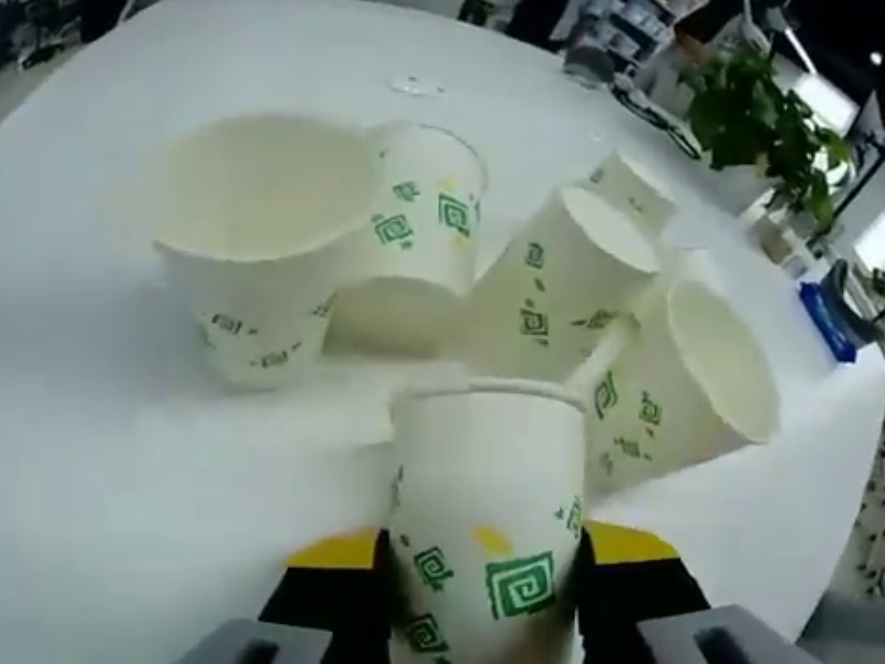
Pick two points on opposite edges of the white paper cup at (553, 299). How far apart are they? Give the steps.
Actual span ≈ 5.3 cm
Opposite edges: (501, 255), (598, 337)
Apparent span = √((598 - 501)² + (337 - 255)²) = 127 px
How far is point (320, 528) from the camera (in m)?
0.125
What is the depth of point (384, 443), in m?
0.153
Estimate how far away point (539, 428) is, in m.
0.094
